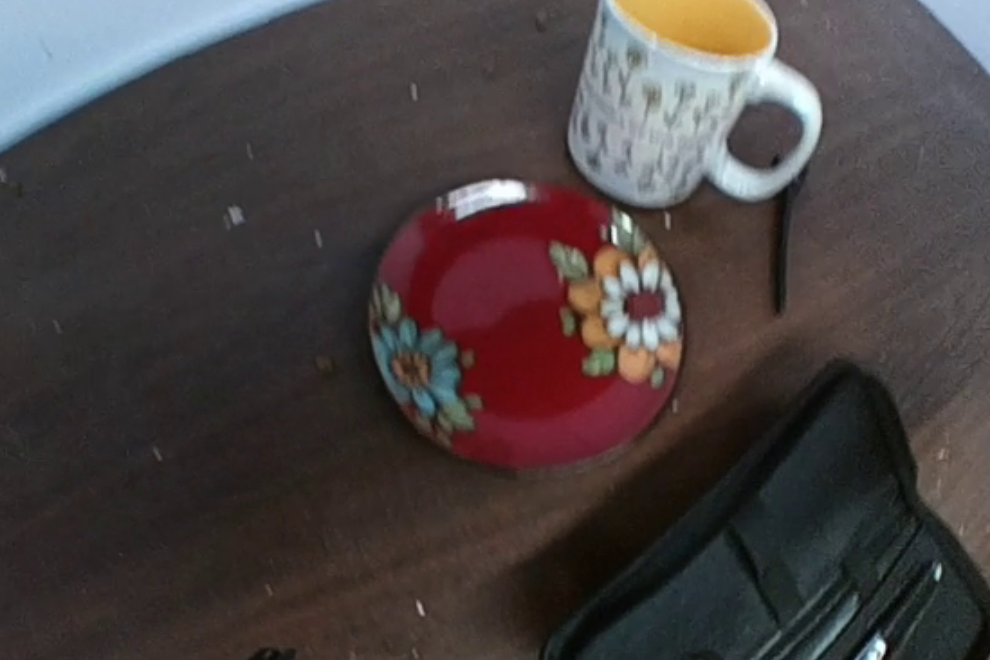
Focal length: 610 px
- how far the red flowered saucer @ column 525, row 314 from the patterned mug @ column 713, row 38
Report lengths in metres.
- Around 0.183 m, point to point.
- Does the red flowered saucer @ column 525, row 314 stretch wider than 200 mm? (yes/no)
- No
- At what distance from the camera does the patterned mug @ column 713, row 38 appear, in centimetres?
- That's 27.5 cm.
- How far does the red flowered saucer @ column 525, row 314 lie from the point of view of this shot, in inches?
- Close to 12.1 in.
